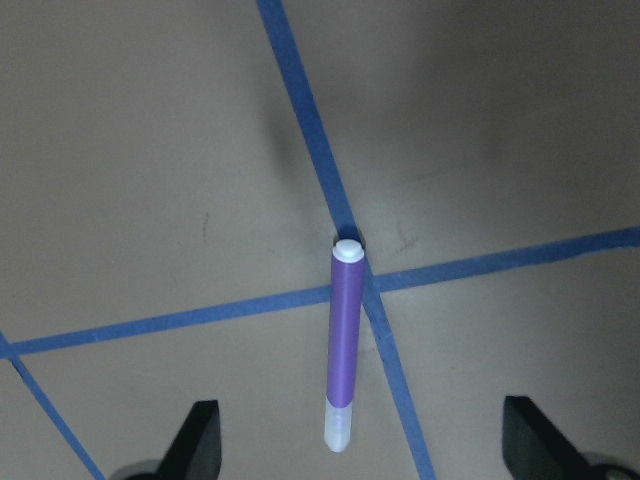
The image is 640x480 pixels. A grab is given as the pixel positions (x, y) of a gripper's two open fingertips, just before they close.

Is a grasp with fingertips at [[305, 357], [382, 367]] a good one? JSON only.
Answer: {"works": true}

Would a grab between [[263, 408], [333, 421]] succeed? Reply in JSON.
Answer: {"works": false, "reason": "finger_hits_object"}

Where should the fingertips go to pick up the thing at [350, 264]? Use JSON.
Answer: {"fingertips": [[309, 347], [378, 356]]}

